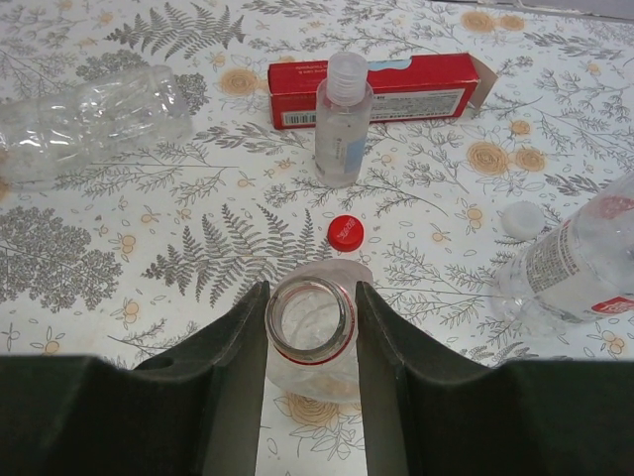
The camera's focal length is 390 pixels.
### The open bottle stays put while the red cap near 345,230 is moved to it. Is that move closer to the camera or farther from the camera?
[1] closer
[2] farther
1

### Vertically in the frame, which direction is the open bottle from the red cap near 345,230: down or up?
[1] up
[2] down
2

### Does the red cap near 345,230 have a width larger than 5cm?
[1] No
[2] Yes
1

